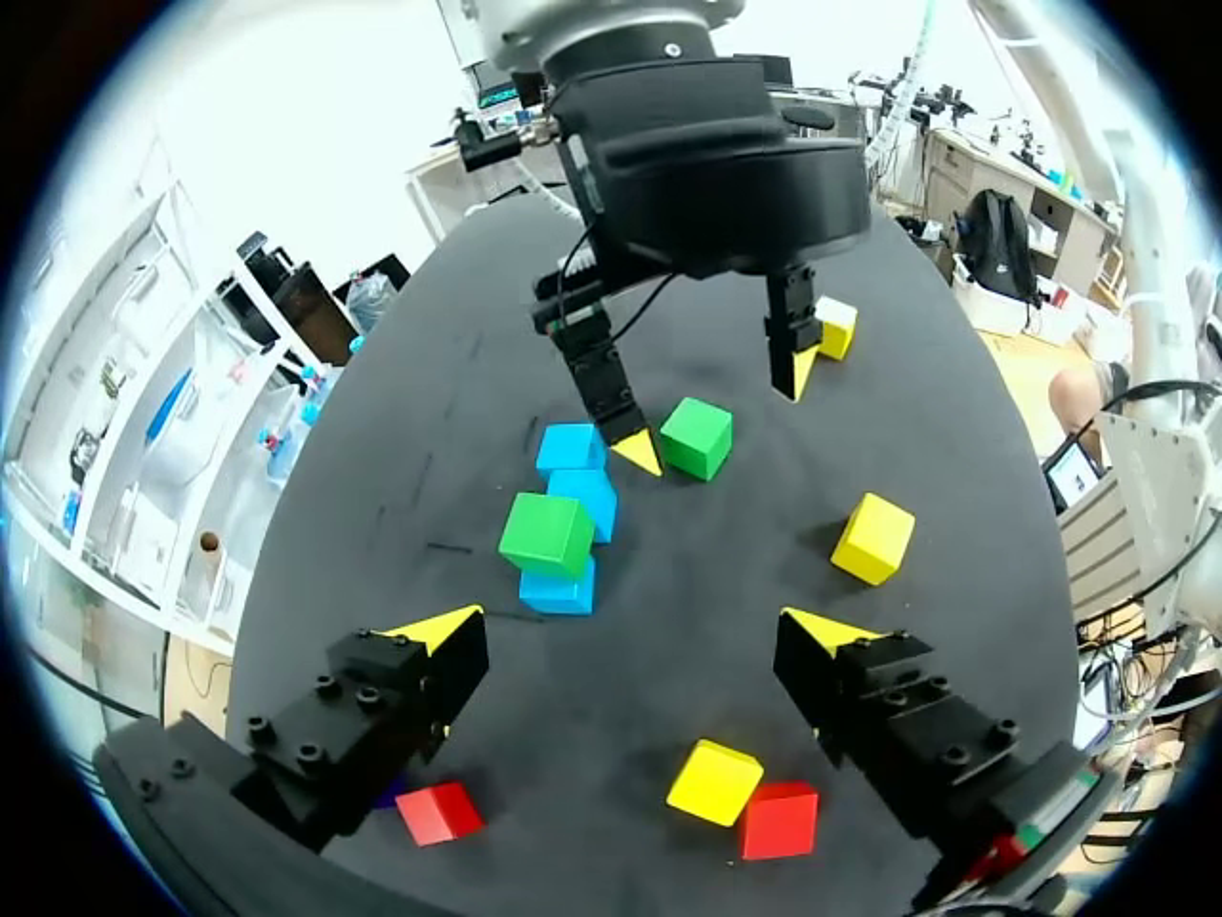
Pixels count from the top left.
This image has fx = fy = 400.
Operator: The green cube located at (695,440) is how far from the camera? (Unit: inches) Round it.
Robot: 8
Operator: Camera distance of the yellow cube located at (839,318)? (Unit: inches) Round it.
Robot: 9
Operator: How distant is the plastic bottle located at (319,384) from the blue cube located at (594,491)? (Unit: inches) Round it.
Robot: 54
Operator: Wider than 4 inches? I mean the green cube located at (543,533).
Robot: no
